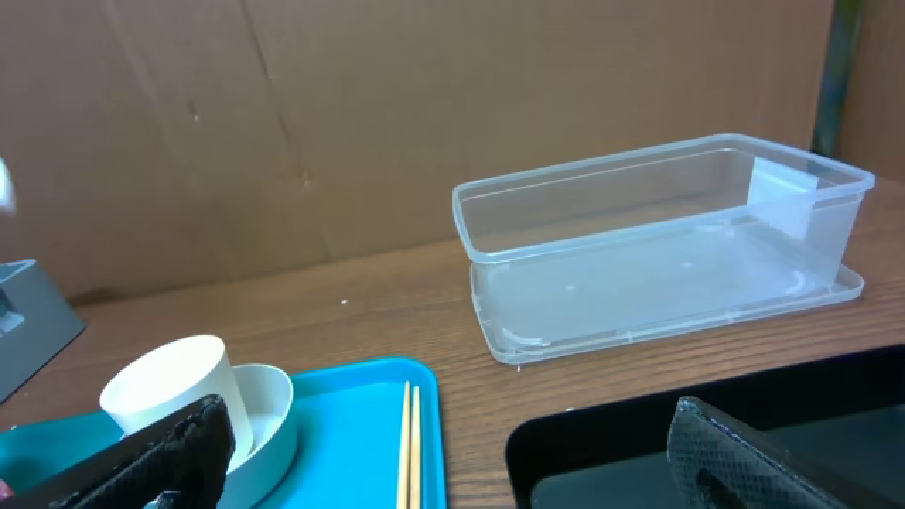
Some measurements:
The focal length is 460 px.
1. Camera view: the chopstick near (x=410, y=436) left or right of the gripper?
left
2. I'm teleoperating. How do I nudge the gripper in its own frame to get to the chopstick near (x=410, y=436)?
1.1 in to the left, 7.3 in down, 6.8 in forward
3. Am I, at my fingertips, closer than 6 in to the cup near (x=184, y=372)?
no
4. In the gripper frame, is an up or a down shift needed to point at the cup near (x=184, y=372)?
down
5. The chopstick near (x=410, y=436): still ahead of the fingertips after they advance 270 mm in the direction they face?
no
